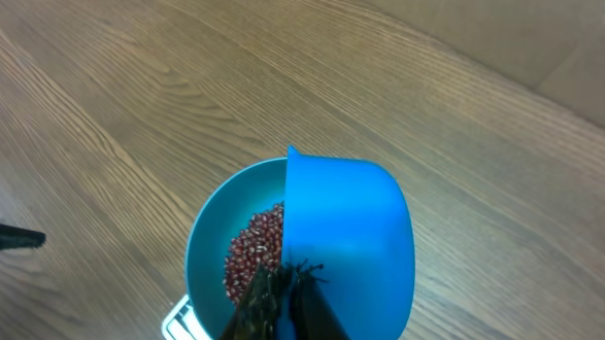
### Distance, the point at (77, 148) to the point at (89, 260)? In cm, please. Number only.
15.2

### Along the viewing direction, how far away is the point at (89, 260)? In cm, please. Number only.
38.0

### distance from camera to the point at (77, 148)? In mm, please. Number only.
433

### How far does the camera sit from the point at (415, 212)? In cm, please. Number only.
36.8

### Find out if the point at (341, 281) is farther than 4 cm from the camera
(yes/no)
yes

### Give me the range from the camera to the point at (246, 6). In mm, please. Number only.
493

